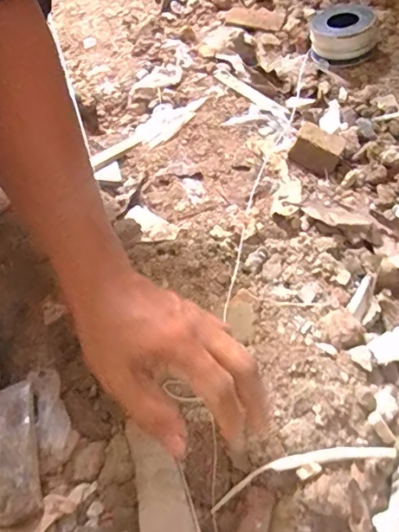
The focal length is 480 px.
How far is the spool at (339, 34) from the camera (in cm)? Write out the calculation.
Edge pixels: (309, 33), (379, 34)
Real size ~ 9.5 cm
Size in the image = sqrt((379 - 309)**2 + (34 - 33)**2) = 70 px
Distance = focal length * real size / size in the image = 480 * 9.5 / 70 = 65.1 cm
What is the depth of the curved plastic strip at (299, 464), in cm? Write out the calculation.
Edge pixels: (213, 505), (397, 448)
Real size ~ 13.6 cm
Size in the image = sqrt((397 - 213)**2 + (505 - 448)**2) = 193 px
Distance = focal length * real size / size in the image = 480 * 13.6 / 193 = 33.8 cm
